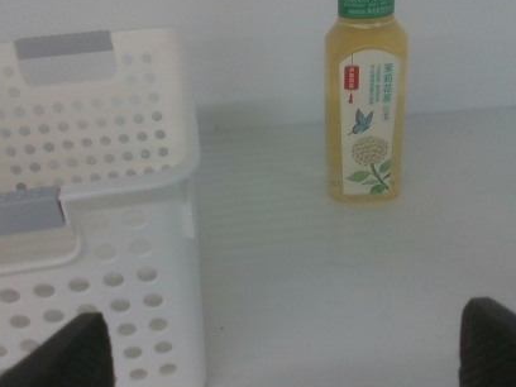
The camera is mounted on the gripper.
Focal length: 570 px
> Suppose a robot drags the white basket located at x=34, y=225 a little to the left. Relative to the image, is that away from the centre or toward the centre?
away from the centre
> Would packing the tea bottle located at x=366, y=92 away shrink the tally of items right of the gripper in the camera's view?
yes
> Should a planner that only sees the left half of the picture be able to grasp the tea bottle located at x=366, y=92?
no
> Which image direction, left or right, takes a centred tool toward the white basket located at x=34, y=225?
left
